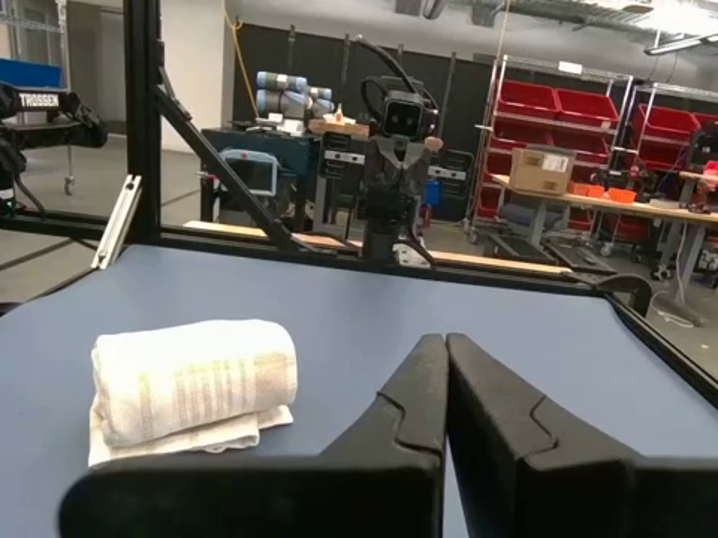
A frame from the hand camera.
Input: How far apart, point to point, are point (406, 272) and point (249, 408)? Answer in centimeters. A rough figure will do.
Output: approximately 43 centimeters
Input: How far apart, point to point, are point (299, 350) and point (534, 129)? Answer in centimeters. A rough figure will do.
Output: approximately 465 centimeters
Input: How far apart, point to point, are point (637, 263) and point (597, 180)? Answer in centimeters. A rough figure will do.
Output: approximately 109 centimeters
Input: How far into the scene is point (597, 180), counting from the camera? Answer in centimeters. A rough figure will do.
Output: approximately 333 centimeters
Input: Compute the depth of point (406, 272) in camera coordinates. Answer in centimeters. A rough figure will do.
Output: approximately 75 centimeters
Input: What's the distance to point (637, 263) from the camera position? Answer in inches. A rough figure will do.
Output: approximately 155 inches
